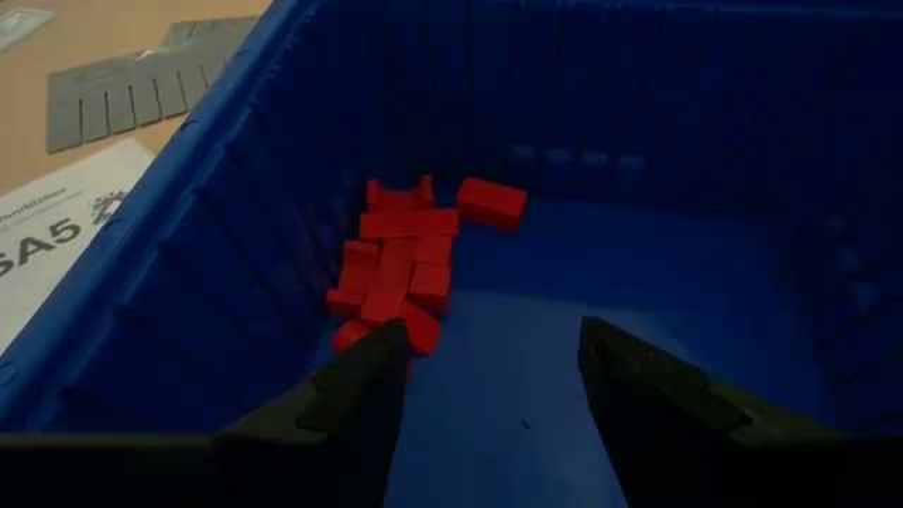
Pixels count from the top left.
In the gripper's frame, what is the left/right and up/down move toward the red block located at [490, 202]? right 18 millimetres; down 29 millimetres
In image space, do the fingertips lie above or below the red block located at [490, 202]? below
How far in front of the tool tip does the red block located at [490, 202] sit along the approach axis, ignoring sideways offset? 265 millimetres
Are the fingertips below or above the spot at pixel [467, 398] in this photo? above
